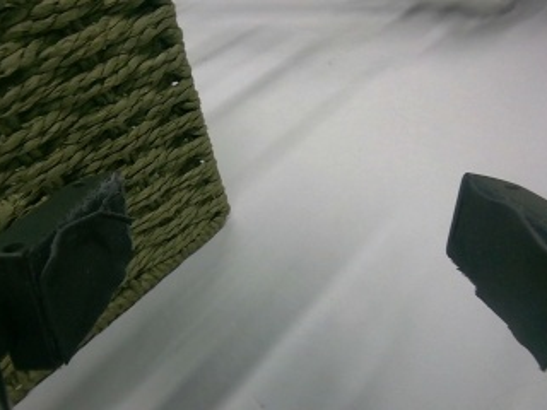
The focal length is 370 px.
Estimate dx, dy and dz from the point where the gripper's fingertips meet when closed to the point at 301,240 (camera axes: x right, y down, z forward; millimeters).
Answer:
(5, 14, 59)

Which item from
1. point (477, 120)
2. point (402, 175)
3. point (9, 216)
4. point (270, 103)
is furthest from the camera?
point (270, 103)

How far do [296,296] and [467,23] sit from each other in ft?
0.93

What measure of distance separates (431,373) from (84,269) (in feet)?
0.38

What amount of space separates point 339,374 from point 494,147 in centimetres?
15.0

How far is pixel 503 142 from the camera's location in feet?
0.67

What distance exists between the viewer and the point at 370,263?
15.9cm

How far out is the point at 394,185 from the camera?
189mm

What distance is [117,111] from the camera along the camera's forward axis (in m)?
0.11

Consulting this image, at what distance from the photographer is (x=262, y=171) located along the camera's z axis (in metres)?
0.20

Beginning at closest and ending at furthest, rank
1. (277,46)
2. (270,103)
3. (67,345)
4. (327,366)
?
(67,345) → (327,366) → (270,103) → (277,46)

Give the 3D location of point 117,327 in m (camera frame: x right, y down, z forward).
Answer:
(-0.063, 0.049, 0.148)

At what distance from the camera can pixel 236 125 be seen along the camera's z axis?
0.23 meters

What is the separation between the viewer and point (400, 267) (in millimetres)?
157

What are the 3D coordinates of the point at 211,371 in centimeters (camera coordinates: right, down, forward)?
(-2.3, 6.0, 13.4)

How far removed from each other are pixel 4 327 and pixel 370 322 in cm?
11.8

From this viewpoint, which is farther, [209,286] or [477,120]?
[477,120]

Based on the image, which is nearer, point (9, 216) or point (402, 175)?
point (9, 216)

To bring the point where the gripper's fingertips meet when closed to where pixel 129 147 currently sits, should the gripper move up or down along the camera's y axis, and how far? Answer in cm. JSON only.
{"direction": "up", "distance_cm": 2.1}

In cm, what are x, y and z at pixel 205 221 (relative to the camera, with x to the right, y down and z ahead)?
(-3.0, 0.7, 16.7)

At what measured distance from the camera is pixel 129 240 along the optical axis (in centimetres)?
9.1

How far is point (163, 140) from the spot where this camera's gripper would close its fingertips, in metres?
0.06

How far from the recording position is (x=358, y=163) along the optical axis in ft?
0.66

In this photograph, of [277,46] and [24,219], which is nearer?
[24,219]

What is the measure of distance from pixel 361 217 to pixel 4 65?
0.14 m

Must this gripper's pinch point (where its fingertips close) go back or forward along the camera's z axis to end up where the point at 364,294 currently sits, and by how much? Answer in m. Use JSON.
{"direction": "forward", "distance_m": 0.038}

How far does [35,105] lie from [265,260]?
10.4 cm
